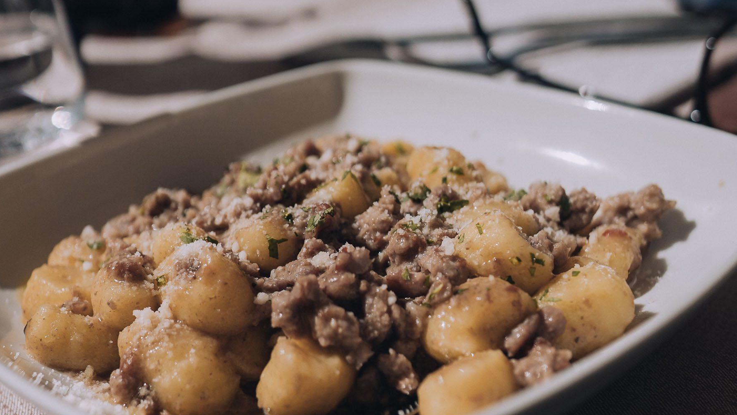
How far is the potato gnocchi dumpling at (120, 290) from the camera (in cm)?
26.1
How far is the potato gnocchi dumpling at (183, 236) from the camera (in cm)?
28.3
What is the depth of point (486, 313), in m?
0.234
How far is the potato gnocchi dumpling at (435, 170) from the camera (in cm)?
31.7
